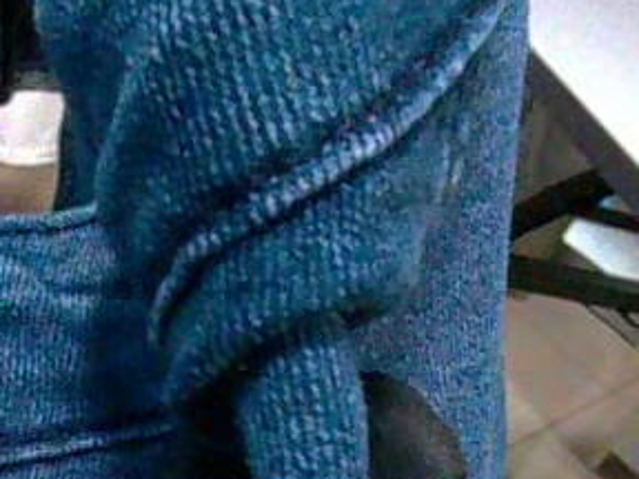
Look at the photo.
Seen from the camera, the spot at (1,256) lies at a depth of 99 mm.
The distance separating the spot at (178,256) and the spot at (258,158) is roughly 10 mm.
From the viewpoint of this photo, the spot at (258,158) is 67 mm away.
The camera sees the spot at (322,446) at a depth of 64 mm.
